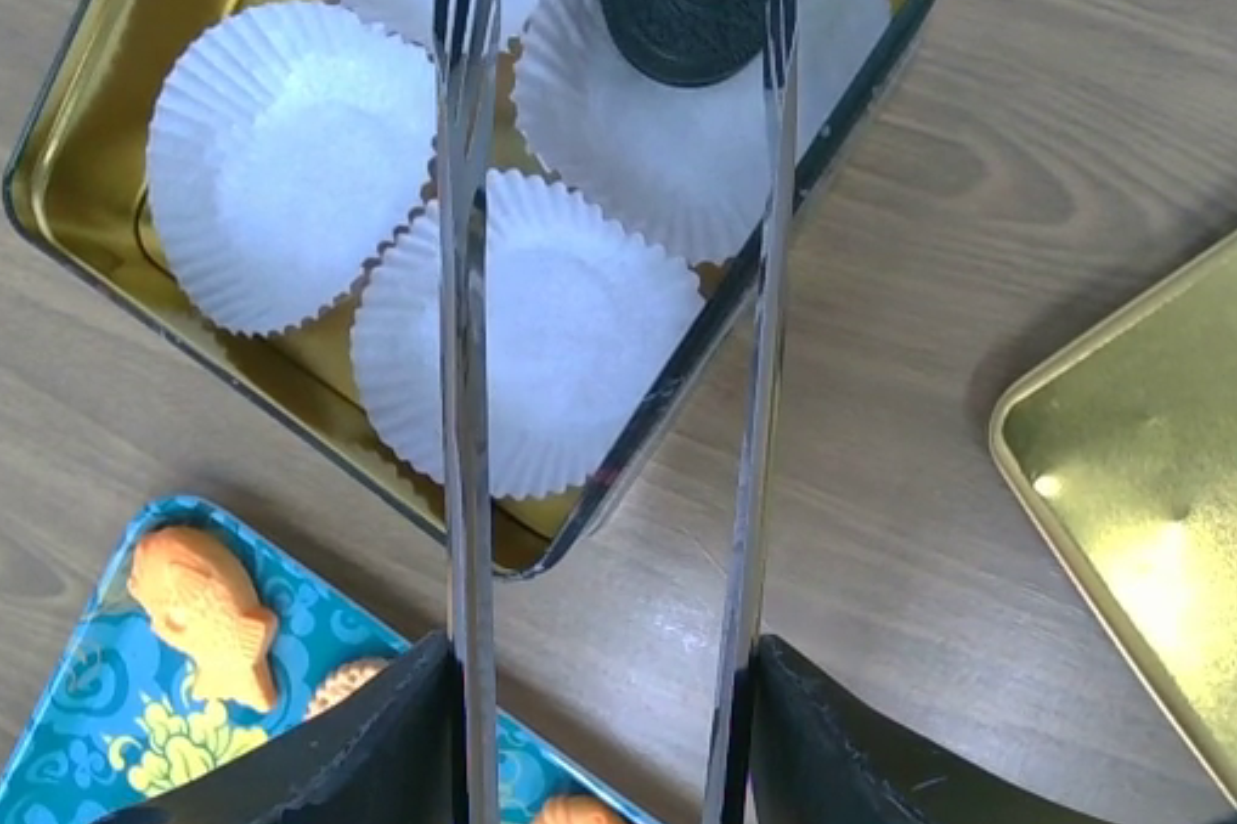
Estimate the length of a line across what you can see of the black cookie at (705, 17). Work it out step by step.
True size ≈ 3.8 cm
Endpoints: (603, 17), (764, 17)
Apparent size = 764 − 603 = 161 px
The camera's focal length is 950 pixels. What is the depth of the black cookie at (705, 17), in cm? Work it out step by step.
Depth = focal length × true size / apparent size = 950 × 3.8 / 161 = 22.4 cm
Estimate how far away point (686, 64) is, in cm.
22.4
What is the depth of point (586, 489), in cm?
22.6
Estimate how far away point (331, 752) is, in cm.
9.0
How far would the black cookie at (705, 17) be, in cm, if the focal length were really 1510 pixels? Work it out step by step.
Depth = focal length × true size / apparent size = 1510 × 3.8 / 161 = 35.6 cm
